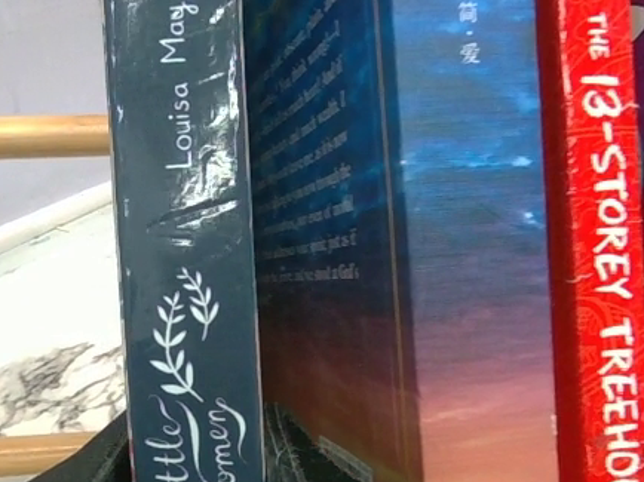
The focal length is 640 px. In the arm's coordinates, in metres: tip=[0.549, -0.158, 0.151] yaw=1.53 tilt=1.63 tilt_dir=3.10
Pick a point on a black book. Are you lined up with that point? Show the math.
Black book: pixel (174, 18)
Where the gripper would land, going straight down: (202, 417)
Offset right in the image: about -0.007 m
Offset up in the image: about 0.014 m
Image right, in the arm's axes = (cos(yaw), sin(yaw)) = (cos(1.53), sin(1.53)) = (0.041, 0.999)
Image up, in the arm's axes = (-sin(yaw), cos(yaw)) = (-0.999, 0.041)
Move = offset right * image right + offset up * image up = -0.007 * (0.041, 0.999) + 0.014 * (-0.999, 0.041) = (-0.014, -0.006) m
Target = tip + move = (0.549, -0.158) + (-0.014, -0.006) = (0.535, -0.164) m
Distance to move = sqrt((-0.014)^2 + (-0.006)^2) = 0.015 m
Lined up (within 0.02 m)? 0.015 < 0.02, so yes
